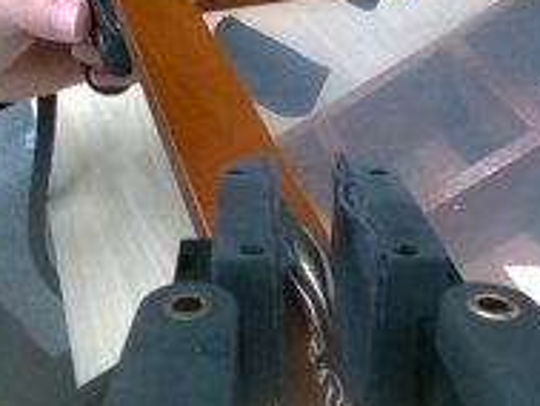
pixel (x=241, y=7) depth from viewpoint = 0.21 m
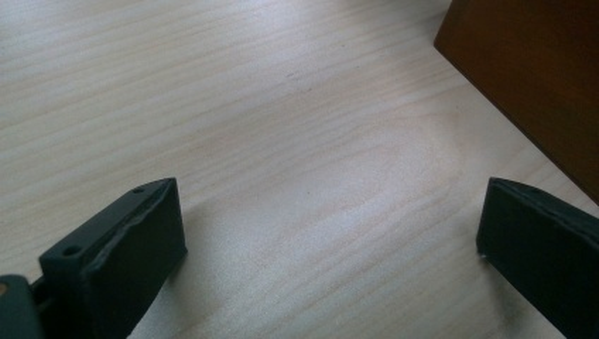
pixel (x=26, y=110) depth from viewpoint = 0.12 m
